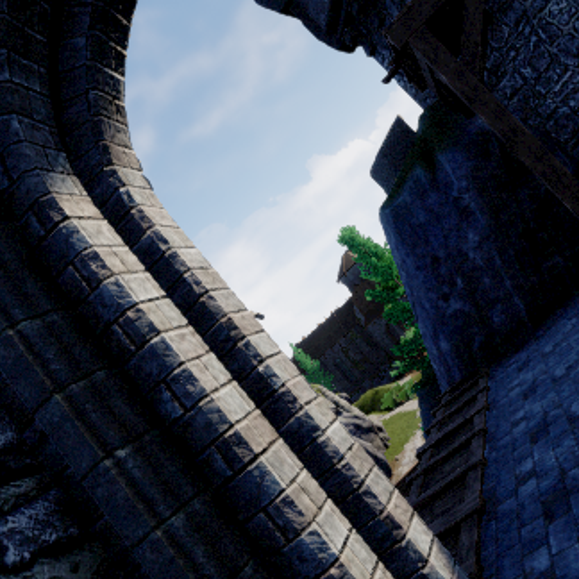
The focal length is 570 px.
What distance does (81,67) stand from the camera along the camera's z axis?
1.91 meters

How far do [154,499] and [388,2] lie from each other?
13767 millimetres

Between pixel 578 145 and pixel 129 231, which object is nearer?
pixel 129 231

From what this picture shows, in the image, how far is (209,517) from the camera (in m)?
1.36

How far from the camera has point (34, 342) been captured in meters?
1.38

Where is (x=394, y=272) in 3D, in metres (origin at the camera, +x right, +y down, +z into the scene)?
(4.11, -0.62, 22.65)

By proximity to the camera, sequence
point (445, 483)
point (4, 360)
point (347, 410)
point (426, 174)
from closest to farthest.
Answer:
point (4, 360)
point (445, 483)
point (426, 174)
point (347, 410)

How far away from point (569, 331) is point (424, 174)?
4171mm

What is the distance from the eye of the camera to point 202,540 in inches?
51.8

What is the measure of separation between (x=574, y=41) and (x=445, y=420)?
6749mm

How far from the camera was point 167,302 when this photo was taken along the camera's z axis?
1.65m

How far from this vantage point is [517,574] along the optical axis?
10.7ft

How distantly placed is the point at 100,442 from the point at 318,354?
7225 cm

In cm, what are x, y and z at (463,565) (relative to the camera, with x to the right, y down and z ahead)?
(113, 180, 366)

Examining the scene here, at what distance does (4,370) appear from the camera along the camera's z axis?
1377mm

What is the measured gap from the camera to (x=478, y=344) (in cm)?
999

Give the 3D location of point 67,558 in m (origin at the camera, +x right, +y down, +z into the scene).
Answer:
(-0.62, 0.75, 1.56)

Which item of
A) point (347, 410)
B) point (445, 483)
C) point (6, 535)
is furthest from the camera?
point (347, 410)

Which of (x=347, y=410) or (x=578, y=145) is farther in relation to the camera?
(x=347, y=410)

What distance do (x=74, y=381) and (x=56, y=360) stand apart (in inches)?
2.7

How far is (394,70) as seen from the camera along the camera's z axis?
10550 millimetres

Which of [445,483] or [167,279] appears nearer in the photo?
[167,279]

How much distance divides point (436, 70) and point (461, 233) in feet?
9.08
